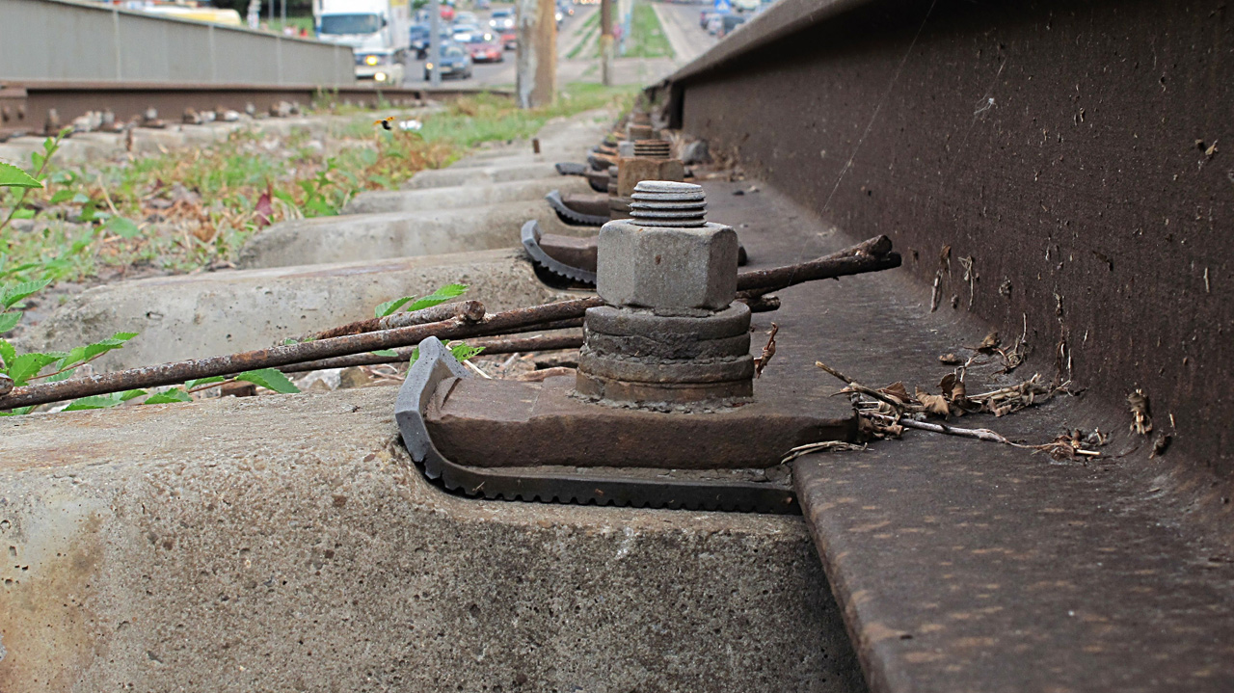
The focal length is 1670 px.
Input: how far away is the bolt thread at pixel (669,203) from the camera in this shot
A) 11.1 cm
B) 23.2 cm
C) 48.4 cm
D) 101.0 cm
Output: C)
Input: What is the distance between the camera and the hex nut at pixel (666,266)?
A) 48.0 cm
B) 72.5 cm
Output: A)
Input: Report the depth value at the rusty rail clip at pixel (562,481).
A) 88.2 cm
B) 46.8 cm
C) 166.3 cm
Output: B)
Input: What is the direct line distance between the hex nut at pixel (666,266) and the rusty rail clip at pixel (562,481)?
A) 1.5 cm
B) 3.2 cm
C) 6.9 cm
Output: C)
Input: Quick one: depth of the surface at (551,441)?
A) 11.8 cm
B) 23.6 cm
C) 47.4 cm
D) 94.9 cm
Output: C)
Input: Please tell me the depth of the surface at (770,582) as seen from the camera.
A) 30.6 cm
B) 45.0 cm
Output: B)
